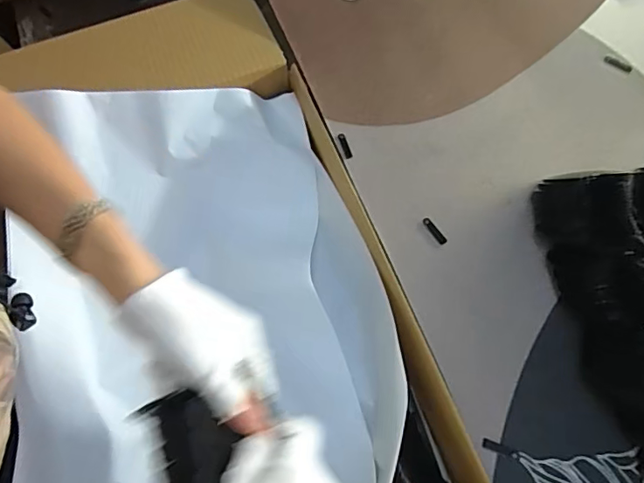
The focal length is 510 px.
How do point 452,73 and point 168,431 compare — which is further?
point 452,73

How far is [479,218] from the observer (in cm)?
43.8

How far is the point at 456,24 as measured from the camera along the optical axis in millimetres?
509

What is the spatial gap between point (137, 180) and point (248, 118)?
0.402 ft

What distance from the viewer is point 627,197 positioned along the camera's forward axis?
379mm

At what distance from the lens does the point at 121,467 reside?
0.376 metres

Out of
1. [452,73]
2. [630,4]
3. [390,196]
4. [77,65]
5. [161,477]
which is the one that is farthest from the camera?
[77,65]

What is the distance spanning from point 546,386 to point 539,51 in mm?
316

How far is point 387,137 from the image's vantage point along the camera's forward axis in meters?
0.464

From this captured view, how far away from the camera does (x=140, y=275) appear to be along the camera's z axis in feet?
1.049

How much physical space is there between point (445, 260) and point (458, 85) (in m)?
0.172

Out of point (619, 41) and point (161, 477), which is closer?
point (161, 477)

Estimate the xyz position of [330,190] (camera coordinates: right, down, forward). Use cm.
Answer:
(0.7, -4.8, 49.1)

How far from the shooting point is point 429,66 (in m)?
0.491

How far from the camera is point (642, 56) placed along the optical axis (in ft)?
1.681

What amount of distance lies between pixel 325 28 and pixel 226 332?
324mm

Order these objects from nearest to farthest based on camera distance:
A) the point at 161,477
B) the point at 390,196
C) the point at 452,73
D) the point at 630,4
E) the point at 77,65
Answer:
the point at 161,477 → the point at 390,196 → the point at 452,73 → the point at 630,4 → the point at 77,65

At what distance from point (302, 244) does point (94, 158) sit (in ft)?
0.691

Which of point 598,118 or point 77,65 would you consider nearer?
point 598,118

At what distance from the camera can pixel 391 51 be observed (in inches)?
19.47

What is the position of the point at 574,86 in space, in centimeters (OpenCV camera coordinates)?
(23.0, -14.3, 48.5)

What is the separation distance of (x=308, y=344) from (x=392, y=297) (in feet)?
0.279

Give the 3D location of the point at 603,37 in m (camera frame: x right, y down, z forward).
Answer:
(0.273, -0.200, 0.519)
